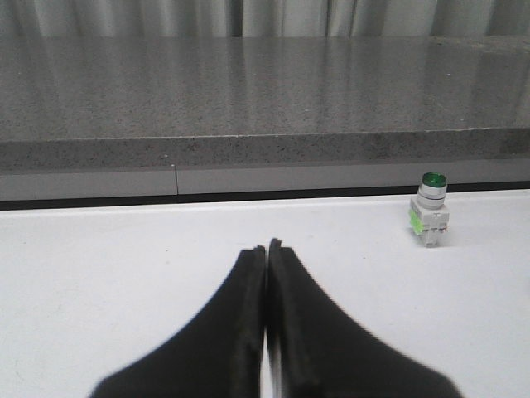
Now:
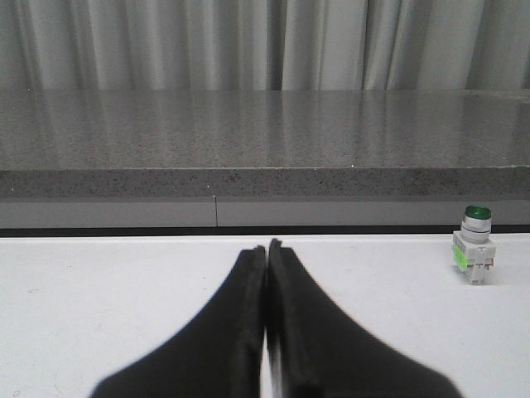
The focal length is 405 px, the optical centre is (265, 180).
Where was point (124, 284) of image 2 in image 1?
[82, 263]
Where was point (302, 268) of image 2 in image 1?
on the gripper
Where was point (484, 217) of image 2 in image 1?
[439, 185]
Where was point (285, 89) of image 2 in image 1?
[246, 35]
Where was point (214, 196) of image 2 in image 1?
[173, 166]
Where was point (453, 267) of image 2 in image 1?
[409, 229]
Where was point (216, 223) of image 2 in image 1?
[176, 191]
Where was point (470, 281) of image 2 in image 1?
[425, 244]
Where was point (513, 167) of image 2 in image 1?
[471, 129]
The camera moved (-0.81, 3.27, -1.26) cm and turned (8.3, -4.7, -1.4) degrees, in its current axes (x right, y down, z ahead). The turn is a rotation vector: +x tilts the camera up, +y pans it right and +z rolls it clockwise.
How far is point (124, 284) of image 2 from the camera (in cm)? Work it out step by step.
In image 1: (82, 263)
Lens distortion: small
With the camera's turn undone = (82, 263) rotated by (-8.3, 4.7, 1.4) degrees = (112, 318)
Shift in y = 318 - 284 = 34 px
Pixels from centre = 318 - 180 = 138 px
Depth = (focal length * move down - pixels from centre * move ahead) / shift = (405 * 3.27 - 138 * (-1.26)) / 34 = (1324.35 - (-173.88)) / 34 = 1498.23 / 34 = 44.1 cm
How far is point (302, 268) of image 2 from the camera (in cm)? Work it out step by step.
In image 1: it moves with the camera, so can't triangulate
Depth by eye ~ 10.6 cm
